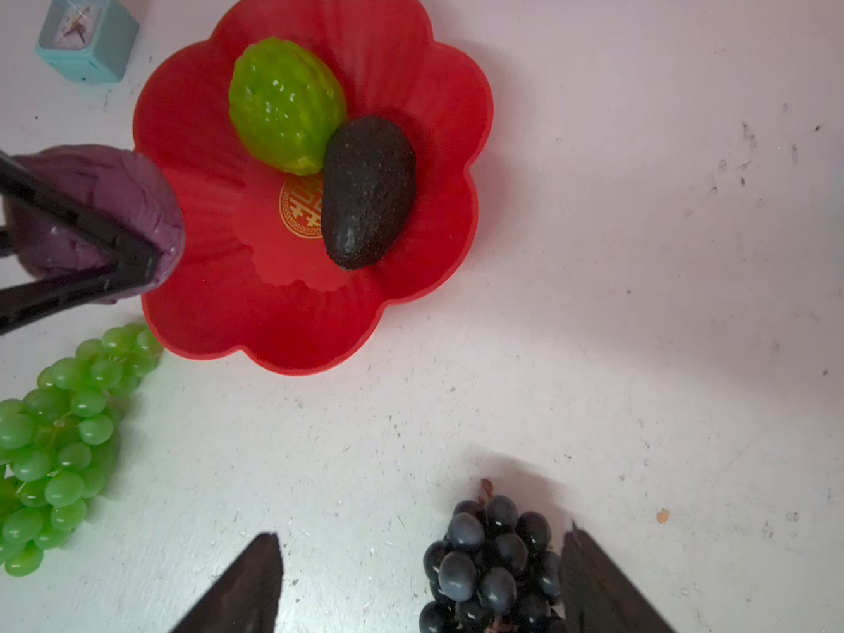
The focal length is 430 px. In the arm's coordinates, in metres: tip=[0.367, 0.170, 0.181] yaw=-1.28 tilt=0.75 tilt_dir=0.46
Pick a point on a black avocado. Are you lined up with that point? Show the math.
Black avocado: at (371, 154)
Going straight down, the gripper lands at: (471, 483)
Offset right in the picture ≈ -0.052 m
Offset up in the picture ≈ 0.174 m
Picture right, in the arm's axes = (cos(yaw), sin(yaw)) = (cos(-1.28), sin(-1.28)) = (0.287, -0.958)
Picture up, in the arm's axes = (-sin(yaw), cos(yaw)) = (0.958, 0.287)
Move = offset right · picture right + offset up · picture up = -0.052 · (0.287, -0.958) + 0.174 · (0.958, 0.287) = (0.152, 0.100) m
Target = tip + move = (0.367, 0.170) + (0.152, 0.100) = (0.519, 0.270) m
Length of the move = √(0.152² + 0.100²) = 0.182 m
Lined up (within 0.02 m)? 0.182 ≥ 0.02, so no
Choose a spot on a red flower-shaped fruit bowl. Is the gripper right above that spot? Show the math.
Red flower-shaped fruit bowl: at (257, 294)
Going straight down, the gripper lands at: (471, 483)
Offset right in the picture ≈ -0.146 m
Offset up in the picture ≈ 0.114 m
Picture right, in the arm's axes = (cos(yaw), sin(yaw)) = (cos(-1.28), sin(-1.28)) = (0.287, -0.958)
Picture up, in the arm's axes = (-sin(yaw), cos(yaw)) = (0.958, 0.287)
Move = offset right · picture right + offset up · picture up = -0.146 · (0.287, -0.958) + 0.114 · (0.958, 0.287) = (0.067, 0.173) m
Target = tip + move = (0.367, 0.170) + (0.067, 0.173) = (0.434, 0.343) m
Length of the move = √(0.067² + 0.173²) = 0.186 m
Lined up (within 0.02 m)? 0.186 ≥ 0.02, so no
